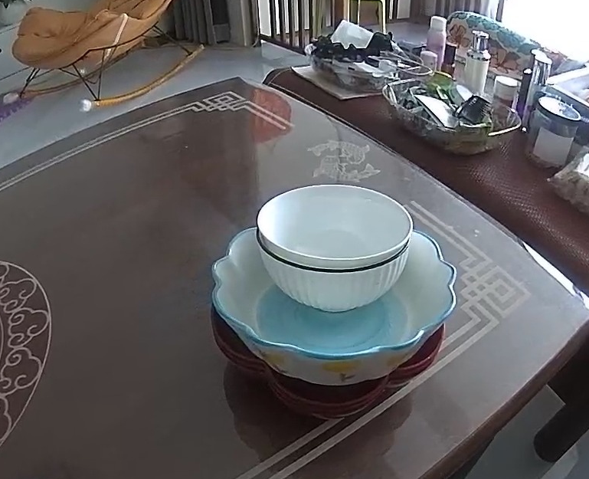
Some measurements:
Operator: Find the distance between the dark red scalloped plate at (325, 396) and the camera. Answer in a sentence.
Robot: It's roughly 29.7 centimetres from the lens.
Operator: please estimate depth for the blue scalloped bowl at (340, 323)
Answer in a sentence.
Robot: It's 34.3 centimetres away.
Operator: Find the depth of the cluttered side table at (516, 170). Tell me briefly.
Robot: 76.5 centimetres, roughly.
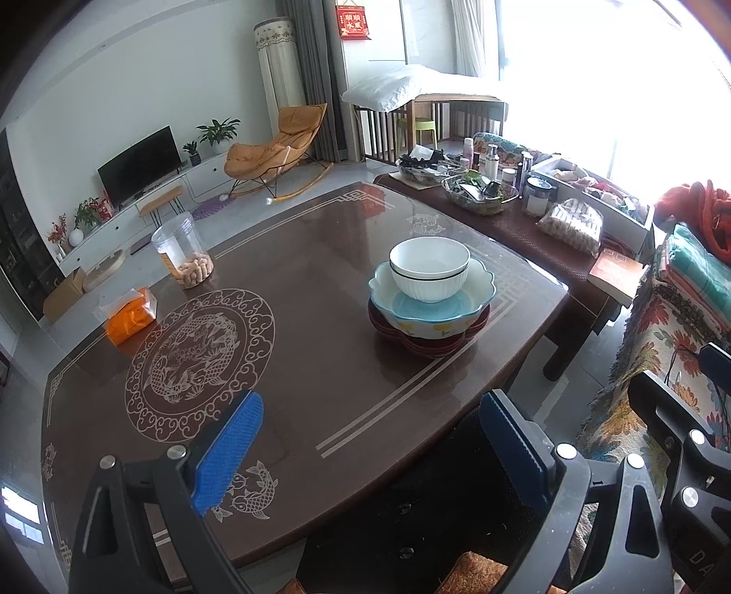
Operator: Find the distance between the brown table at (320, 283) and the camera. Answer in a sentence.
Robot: It's roughly 53.8 centimetres from the lens.
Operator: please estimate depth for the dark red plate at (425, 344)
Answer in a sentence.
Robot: It's 35.4 centimetres away.
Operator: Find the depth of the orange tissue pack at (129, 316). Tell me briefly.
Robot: 47.5 centimetres, roughly.
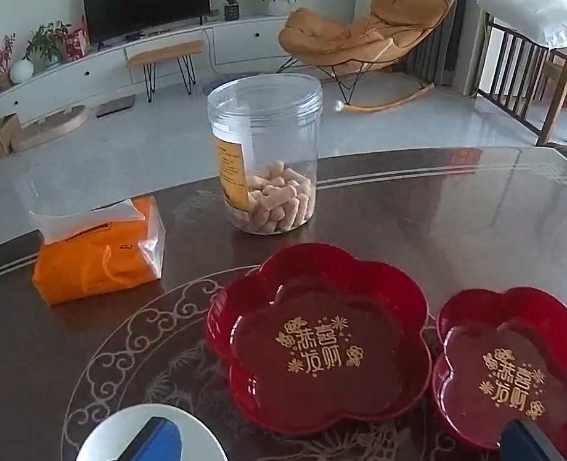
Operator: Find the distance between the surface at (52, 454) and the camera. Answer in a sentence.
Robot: It's roughly 24.2 centimetres from the lens.
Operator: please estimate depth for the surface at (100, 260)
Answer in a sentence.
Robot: It's 35.7 centimetres away.
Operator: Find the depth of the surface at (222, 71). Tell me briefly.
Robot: 250.8 centimetres, roughly.
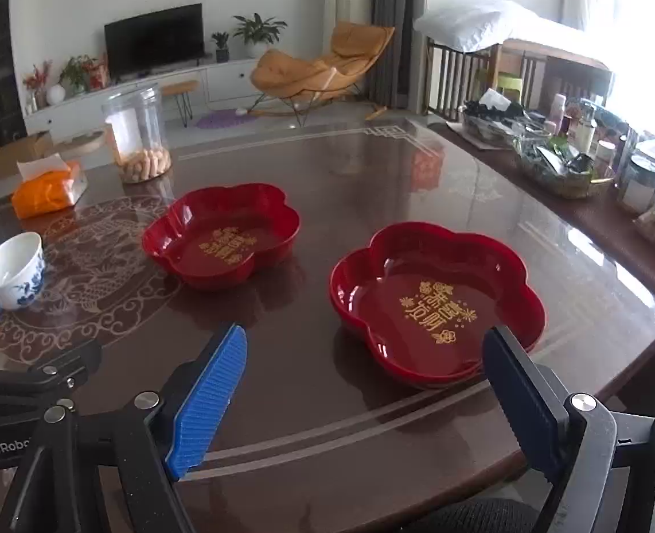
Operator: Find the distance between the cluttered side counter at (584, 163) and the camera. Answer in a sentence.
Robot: It's roughly 61.1 centimetres from the lens.
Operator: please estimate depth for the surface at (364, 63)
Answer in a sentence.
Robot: It's 196.0 centimetres away.
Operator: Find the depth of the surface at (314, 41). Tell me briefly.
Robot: 260.4 centimetres, roughly.
